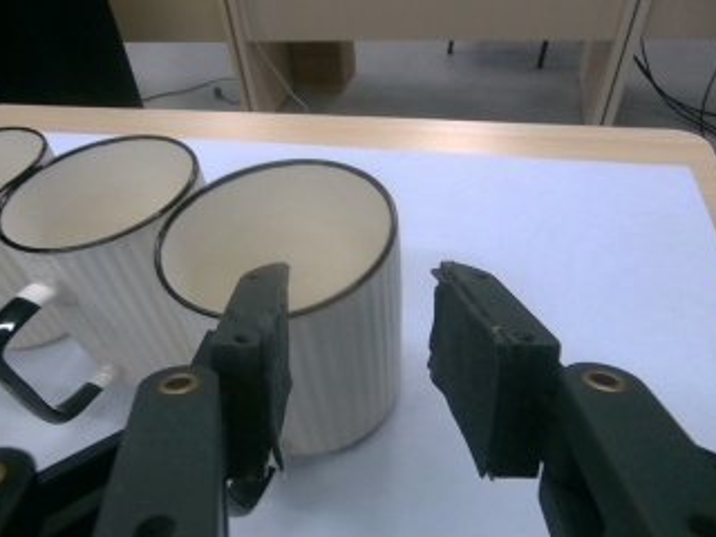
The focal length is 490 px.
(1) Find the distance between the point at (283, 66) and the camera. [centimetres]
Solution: 195.7 centimetres.
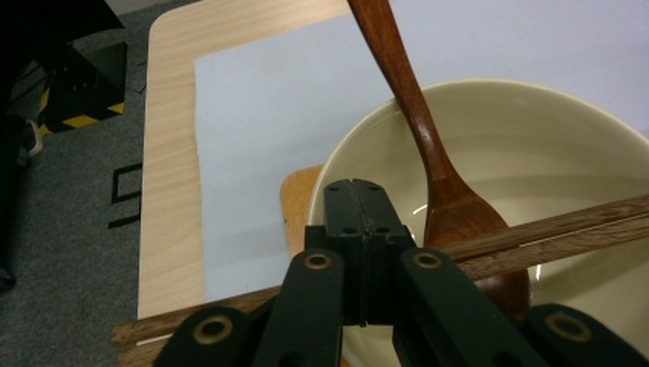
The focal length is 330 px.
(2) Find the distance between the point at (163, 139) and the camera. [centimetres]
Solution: 25.7 centimetres.
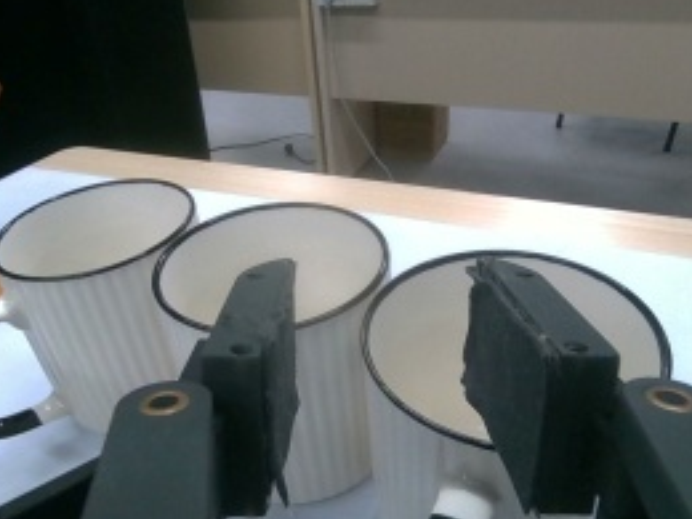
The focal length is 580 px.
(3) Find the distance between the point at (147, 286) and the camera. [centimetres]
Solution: 22.6 centimetres.
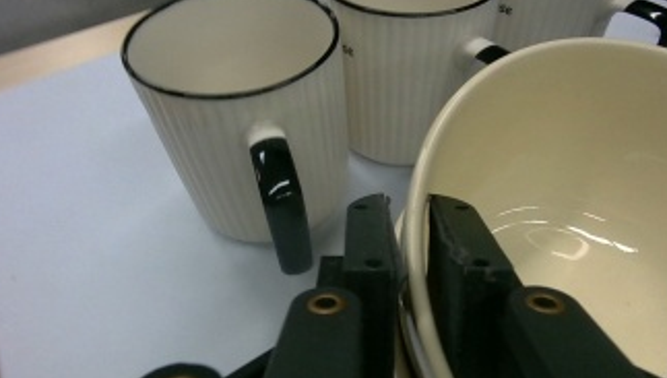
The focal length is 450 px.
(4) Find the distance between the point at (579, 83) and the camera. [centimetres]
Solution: 10.7 centimetres.
